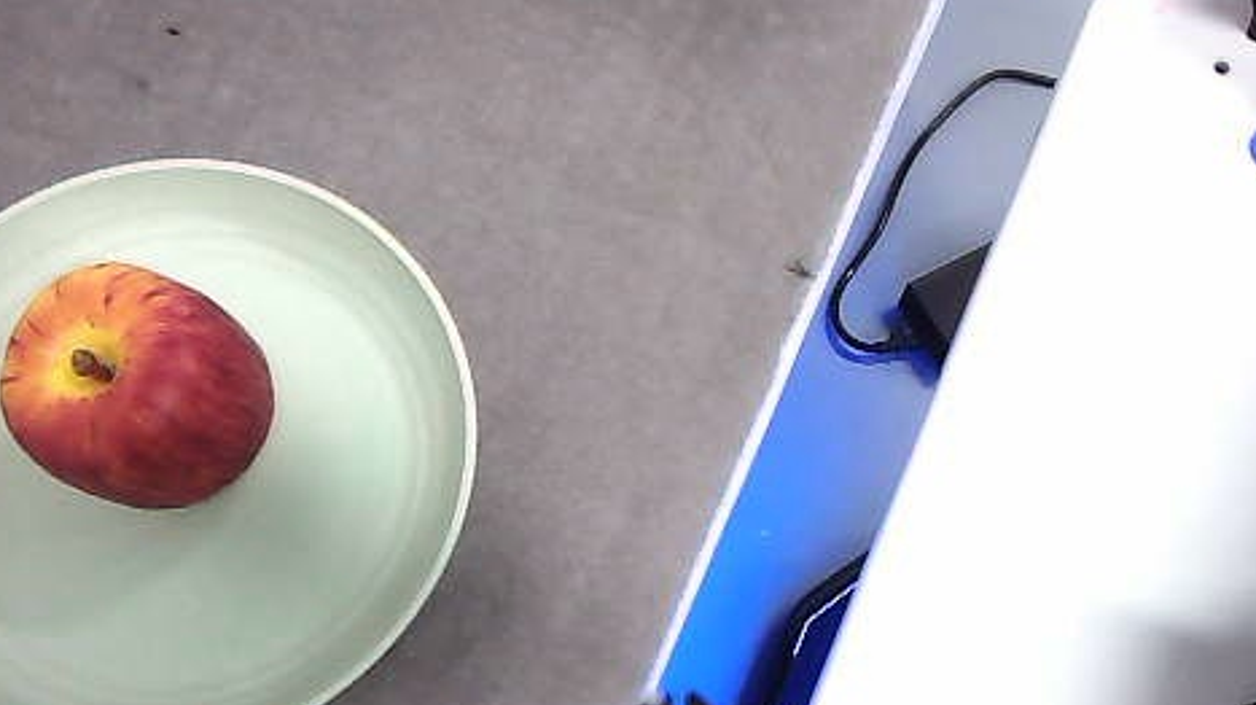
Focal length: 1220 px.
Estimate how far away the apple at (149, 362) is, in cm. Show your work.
True size ≈ 6.7 cm
Edge pixels: (86, 490), (187, 288)
Apparent size = √((187 - 86)² + (490 - 288)²) = 226 px
Distance from the camera = focal length × true size / apparent size = 1220 × 6.7 / 226 = 36.2 cm
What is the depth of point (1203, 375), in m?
0.42
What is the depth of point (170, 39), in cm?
45.2
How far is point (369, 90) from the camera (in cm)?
44.7
